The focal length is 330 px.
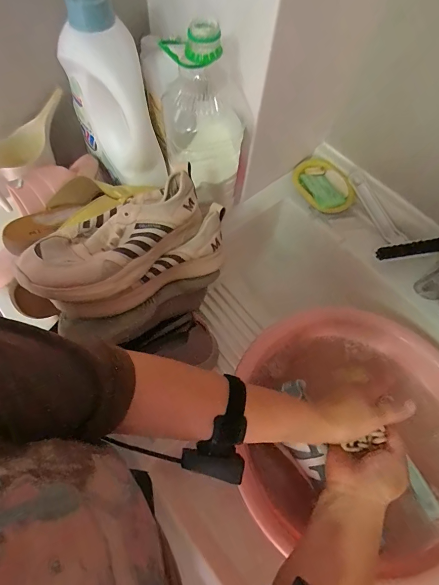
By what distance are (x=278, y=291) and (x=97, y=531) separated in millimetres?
536

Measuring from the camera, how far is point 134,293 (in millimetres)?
424

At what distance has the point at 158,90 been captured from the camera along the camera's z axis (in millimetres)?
542

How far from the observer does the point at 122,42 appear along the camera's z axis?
0.429 metres

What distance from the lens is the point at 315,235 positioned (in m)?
0.666

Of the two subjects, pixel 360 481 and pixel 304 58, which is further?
pixel 304 58

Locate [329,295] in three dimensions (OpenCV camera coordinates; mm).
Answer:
(217, 8, 665)

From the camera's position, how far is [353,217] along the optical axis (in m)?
0.660

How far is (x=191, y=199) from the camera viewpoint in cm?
46.3

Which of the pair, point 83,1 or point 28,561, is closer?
point 28,561

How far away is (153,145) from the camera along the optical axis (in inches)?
20.53

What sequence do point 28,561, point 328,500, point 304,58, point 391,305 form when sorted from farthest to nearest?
1. point 391,305
2. point 304,58
3. point 328,500
4. point 28,561

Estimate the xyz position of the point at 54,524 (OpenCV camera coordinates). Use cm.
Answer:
(-9.7, 13.6, 18.2)

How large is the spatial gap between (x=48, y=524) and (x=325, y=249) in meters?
0.612

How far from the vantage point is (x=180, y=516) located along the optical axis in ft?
1.459

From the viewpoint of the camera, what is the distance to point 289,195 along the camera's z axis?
26.87 inches

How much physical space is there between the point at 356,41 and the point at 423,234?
34.0 cm

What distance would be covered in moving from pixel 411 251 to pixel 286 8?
0.430 m

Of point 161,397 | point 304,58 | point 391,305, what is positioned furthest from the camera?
point 391,305

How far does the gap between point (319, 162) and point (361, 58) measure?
177 mm

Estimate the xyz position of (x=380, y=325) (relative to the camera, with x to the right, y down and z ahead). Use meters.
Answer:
(0.264, 0.055, 0.553)

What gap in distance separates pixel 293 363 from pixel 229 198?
1.038 ft

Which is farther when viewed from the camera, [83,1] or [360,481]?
[83,1]
